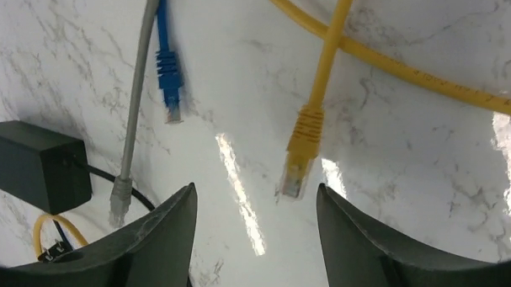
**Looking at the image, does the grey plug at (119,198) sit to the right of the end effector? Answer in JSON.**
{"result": false}

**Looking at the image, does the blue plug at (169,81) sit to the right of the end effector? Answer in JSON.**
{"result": false}

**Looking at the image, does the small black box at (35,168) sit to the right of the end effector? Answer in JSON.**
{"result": false}

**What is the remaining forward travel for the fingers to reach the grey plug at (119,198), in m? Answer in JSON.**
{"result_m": 0.046}

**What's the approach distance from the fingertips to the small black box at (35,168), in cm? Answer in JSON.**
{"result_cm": 7.6}

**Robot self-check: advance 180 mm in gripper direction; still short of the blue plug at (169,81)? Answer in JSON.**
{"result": false}

